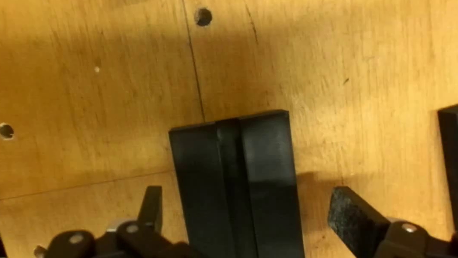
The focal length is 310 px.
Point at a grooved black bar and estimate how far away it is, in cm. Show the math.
Location: (265, 127)
Edges: (249, 192), (296, 186)
Size in pixels = √((296 − 249)² + (192 − 186)²) = 47 px
True size ≈ 2.4 cm
Distance from the camera = focal length × true size ÷ size in pixels = 310 × 2.4 ÷ 47 = 15.8 cm
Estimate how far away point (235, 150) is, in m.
0.164
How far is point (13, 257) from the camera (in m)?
0.207
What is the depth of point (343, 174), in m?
0.181
